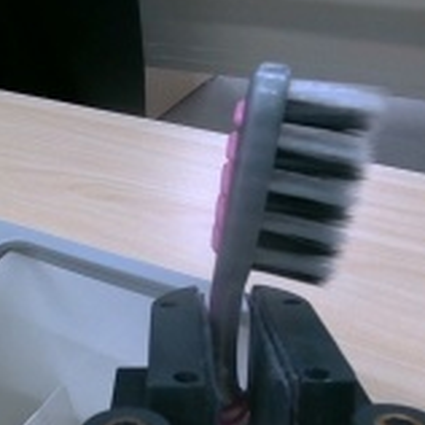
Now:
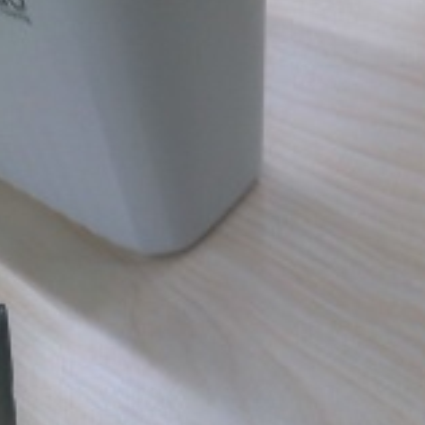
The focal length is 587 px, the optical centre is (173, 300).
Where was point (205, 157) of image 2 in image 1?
out of view
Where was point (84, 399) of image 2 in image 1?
out of view
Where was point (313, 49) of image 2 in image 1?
hidden
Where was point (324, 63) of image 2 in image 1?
hidden
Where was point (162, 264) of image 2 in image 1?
out of view
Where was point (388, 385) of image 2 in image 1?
out of view
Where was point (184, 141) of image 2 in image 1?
out of view
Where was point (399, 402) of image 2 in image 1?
out of view
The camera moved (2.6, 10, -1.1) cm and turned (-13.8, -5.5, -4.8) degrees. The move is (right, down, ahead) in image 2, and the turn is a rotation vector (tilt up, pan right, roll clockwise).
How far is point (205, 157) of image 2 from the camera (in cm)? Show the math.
In image 1: out of view, so can't triangulate
Depth ≈ 18.3 cm
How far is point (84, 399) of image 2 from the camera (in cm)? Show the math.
In image 1: out of view, so can't triangulate
Depth ≈ 18.2 cm
